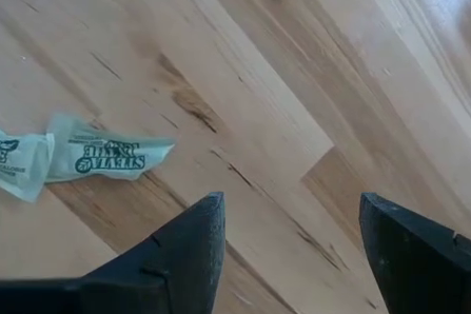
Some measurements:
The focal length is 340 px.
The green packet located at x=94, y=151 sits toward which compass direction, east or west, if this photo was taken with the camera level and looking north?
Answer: west
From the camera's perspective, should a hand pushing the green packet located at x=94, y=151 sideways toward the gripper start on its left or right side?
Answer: left
